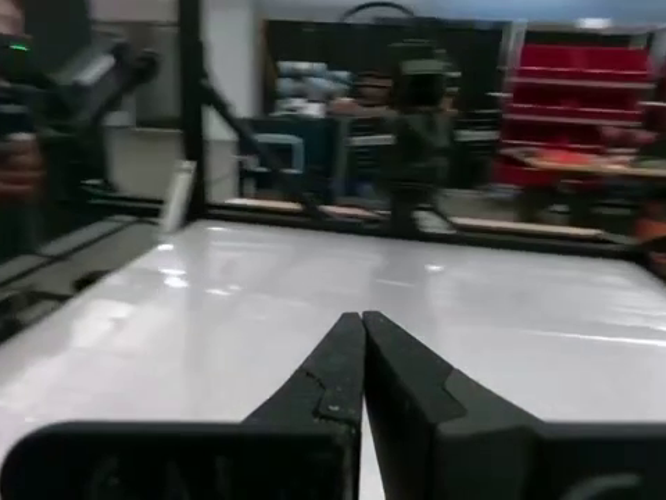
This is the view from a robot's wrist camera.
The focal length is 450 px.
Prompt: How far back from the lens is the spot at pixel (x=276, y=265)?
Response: 23.3in

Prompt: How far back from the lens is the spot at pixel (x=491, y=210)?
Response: 128.5in

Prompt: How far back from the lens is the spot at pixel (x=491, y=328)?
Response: 18.6in

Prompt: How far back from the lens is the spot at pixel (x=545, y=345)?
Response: 17.6in

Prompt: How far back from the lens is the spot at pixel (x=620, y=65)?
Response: 129.1in

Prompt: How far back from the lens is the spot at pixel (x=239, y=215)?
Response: 30.0in

